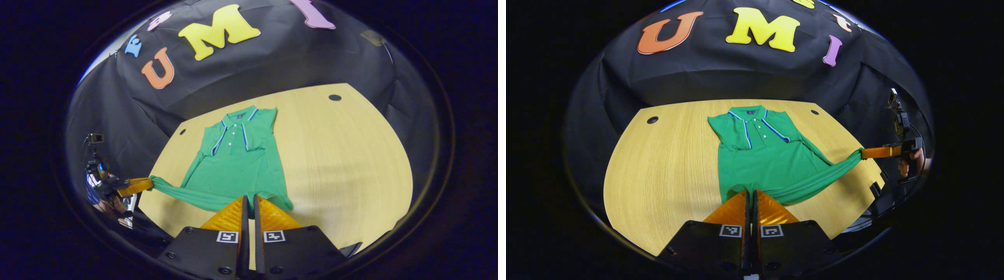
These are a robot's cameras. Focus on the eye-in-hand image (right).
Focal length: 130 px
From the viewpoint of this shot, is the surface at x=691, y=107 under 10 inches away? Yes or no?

no

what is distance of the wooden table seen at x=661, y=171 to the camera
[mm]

~241 millimeters

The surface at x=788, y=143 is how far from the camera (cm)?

~38.9 centimeters

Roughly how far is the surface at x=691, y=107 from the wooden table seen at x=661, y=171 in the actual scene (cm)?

~37.1 centimeters

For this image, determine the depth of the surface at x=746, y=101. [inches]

~24.3 inches

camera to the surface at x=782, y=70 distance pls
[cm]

~52.8 centimeters

